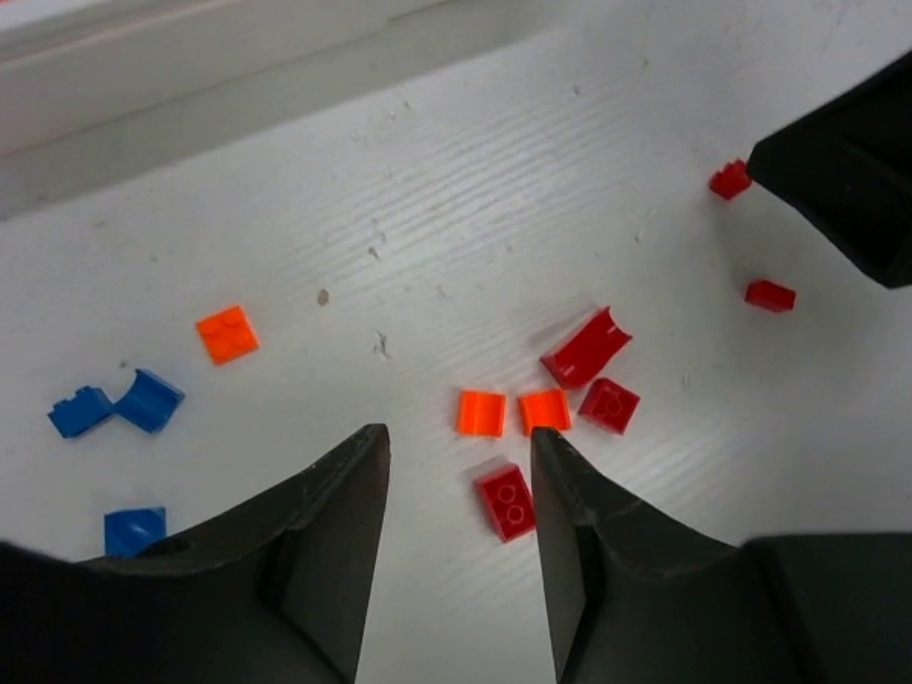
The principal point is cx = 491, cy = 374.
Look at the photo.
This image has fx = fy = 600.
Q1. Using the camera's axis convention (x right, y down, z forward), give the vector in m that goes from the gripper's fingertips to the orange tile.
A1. (-0.086, -0.030, 0.056)

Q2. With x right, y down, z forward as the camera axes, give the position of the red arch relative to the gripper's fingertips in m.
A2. (0.042, -0.027, 0.071)

